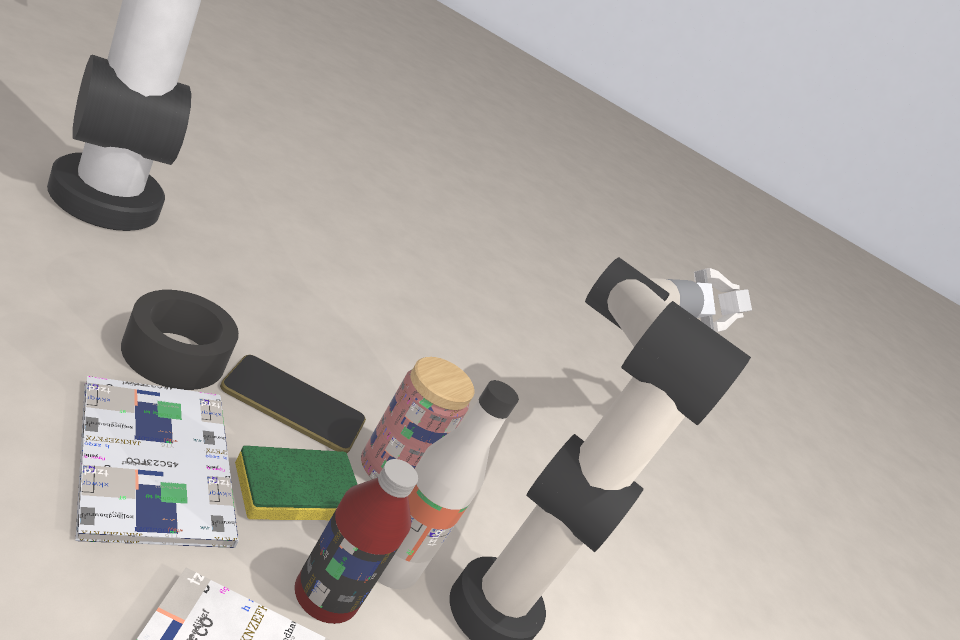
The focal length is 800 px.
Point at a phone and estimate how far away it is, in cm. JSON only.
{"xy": [294, 403], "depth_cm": 89.2}
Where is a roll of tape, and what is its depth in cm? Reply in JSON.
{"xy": [170, 354], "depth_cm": 80.7}
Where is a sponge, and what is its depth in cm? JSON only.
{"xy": [292, 482], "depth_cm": 77.2}
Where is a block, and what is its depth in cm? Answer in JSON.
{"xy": [735, 302], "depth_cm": 111.7}
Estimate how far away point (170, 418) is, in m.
0.782
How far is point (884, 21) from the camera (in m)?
3.319
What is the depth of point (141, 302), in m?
0.841
